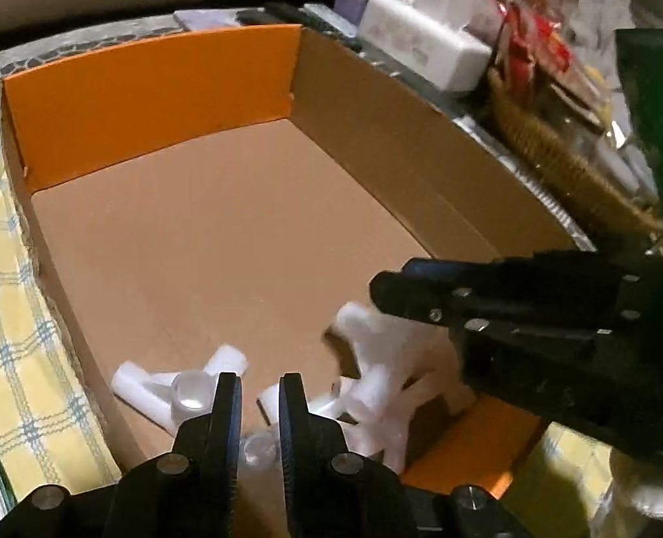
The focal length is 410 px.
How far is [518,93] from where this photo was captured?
1.585ft

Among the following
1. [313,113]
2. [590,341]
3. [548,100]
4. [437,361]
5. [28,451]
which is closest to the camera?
[590,341]

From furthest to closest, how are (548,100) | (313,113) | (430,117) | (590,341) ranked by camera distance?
(548,100), (313,113), (430,117), (590,341)

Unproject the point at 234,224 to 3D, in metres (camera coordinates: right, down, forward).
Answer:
(-0.062, -0.029, 0.259)

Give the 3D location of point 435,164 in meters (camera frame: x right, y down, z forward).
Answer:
(0.074, -0.072, 0.271)

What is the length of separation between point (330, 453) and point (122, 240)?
19.7cm

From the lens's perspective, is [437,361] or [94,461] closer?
[94,461]

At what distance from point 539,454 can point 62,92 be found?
15.08 inches

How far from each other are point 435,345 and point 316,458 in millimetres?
131

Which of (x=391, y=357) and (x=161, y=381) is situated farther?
(x=391, y=357)

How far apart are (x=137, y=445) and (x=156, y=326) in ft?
0.232

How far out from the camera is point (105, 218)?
0.749ft

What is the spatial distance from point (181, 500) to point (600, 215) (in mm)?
501

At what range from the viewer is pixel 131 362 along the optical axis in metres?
0.167

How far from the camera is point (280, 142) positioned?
0.327 metres

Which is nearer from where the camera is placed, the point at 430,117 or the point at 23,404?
the point at 23,404

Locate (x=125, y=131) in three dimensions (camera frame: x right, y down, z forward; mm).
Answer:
(-141, -99, 247)

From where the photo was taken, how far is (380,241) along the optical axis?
29.1 cm

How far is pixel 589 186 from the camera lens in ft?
1.265

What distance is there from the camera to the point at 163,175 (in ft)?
0.870

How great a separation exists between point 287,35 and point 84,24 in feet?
2.517

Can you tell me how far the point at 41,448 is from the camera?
13.7cm

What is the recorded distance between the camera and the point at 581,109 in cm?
40.3
